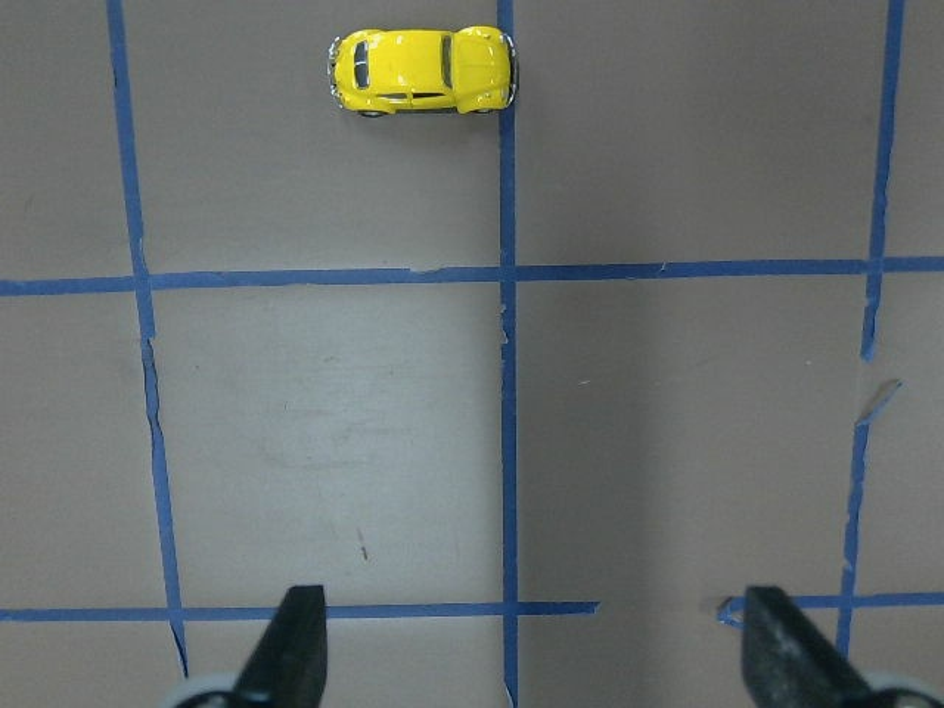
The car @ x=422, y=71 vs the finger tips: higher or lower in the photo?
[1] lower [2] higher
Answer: [2] higher
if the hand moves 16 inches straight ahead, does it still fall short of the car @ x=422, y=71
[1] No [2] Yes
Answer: [1] No
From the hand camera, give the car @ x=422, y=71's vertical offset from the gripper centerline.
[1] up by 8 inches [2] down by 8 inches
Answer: [1] up by 8 inches
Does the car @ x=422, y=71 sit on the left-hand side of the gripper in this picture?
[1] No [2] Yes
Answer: [2] Yes
